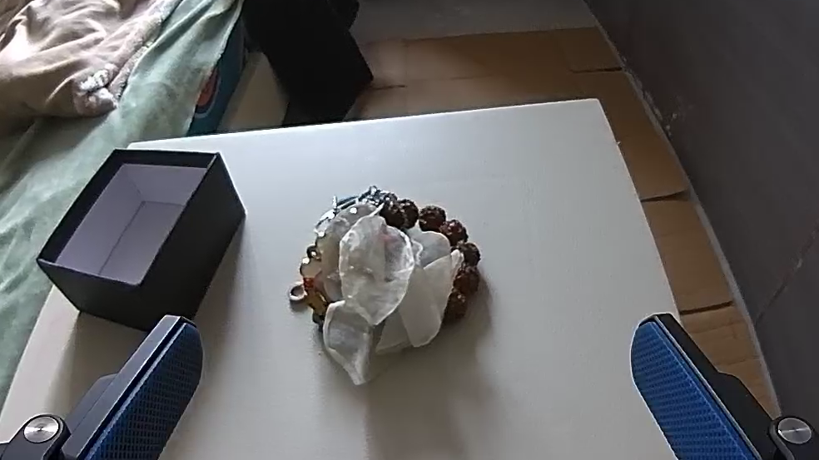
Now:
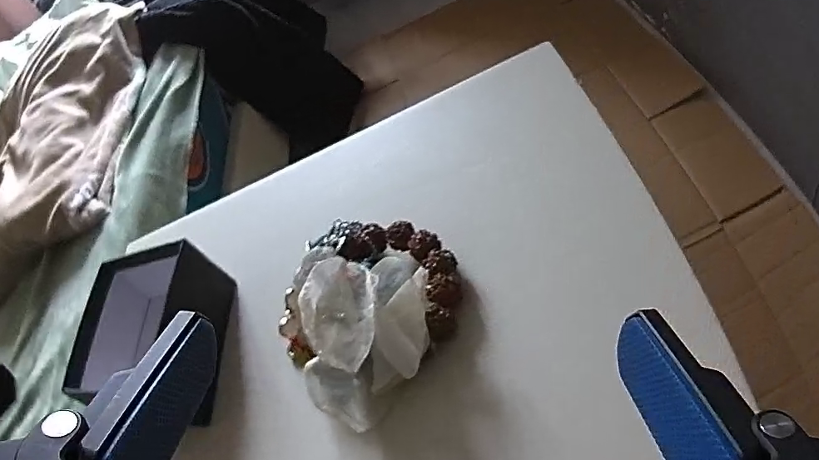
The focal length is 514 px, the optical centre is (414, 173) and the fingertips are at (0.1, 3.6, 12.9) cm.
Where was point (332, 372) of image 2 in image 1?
[353, 319]
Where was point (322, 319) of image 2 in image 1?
[351, 269]
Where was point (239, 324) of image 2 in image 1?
[238, 255]
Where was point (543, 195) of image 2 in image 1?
[563, 223]
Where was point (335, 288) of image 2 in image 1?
[371, 244]
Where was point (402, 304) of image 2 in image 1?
[434, 277]
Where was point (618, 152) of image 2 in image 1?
[638, 208]
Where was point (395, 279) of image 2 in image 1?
[431, 253]
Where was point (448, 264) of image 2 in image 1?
[473, 256]
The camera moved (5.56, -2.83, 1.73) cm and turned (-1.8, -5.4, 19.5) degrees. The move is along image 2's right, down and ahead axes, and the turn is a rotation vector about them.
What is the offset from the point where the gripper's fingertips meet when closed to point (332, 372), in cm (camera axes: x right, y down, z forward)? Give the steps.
Same point in image 1: (353, 319)
Lens distortion: small
With the camera's turn undone = (353, 319) rotated by (1.8, 5.4, -19.5) degrees = (450, 305)
Disparity in x = 450 − 332 = 118 px
Pixels from centre = 450 − 414 = 36 px
Depth = (focal length × move right − pixels from centre × move ahead) / disparity = (514 × 5.56 − 36 × 1.73) / 118 = (2857.84 − 62.28) / 118 = 2795.56 / 118 = 23.7 cm
Right of the camera ≈ -4.0 cm
Down from the camera ≈ 9.8 cm
From the fingertips = (right, down, depth) − fingertips = (-4.0, 9.8, 23.7) − (0.1, 3.6, 12.9) = (-4.1, 6.2, 10.8) cm
Between the fingers? no
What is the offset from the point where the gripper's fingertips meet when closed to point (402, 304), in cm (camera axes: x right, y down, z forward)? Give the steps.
Same point in image 1: (434, 277)
Lens distortion: small
With the camera's turn undone = (434, 277) rotated by (1.8, 5.4, -19.5) degrees = (513, 241)
Disparity in x = 513 − 402 = 111 px
Pixels from centre = 513 − 414 = 99 px
Depth = (focal length × move right − pixels from centre × move ahead) / disparity = (514 × 5.56 − 99 × 1.73) / 111 = (2857.84 − 171.27) / 111 = 2686.57 / 111 = 24.2 cm
Right of the camera = (x − centre x) × depth / focal length = (402 − 414) × 24.2 / 514 = -0.6 cm
Down from the camera = (y − centre y) × depth / focal length = (304 − 173) × 24.2 / 514 = 6.2 cm
From the fingertips = (right, down, depth) − fingertips = (-0.6, 6.2, 24.2) − (0.1, 3.6, 12.9) = (-0.7, 2.6, 11.3) cm
Between the fingers? no
